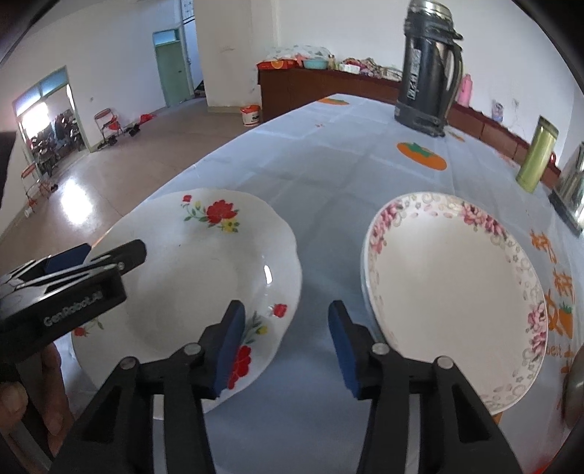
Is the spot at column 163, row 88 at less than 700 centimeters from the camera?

yep

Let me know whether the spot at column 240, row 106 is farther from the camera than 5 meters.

nope

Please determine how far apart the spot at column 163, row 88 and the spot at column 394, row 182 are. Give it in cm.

608.2 centimeters

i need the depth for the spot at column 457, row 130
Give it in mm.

474 millimeters

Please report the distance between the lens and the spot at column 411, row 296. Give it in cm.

13.6 centimeters

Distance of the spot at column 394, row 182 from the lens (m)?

0.238 meters

